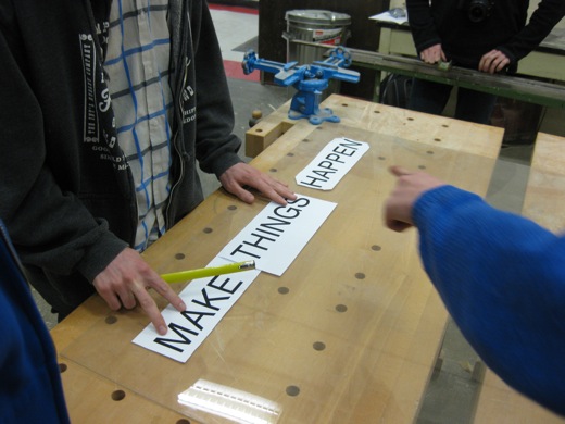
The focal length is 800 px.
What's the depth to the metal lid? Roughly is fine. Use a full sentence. The camera sees the metal lid at a depth of 4.4 metres.
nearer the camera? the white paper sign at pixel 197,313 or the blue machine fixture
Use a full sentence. Depth-wise, of the white paper sign at pixel 197,313 and the blue machine fixture, the nearer is the white paper sign.
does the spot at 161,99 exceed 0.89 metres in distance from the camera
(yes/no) yes
